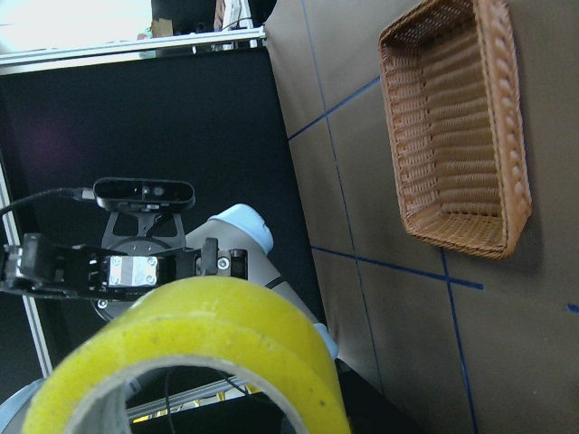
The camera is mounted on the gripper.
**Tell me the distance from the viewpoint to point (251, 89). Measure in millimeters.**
approx. 1484 mm

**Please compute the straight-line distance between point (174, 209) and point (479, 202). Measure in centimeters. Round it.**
approx. 44 cm

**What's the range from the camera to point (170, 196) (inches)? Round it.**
approx. 16 in

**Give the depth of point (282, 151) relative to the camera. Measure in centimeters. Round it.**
approx. 151 cm

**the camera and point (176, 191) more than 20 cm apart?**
yes

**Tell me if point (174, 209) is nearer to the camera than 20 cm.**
no

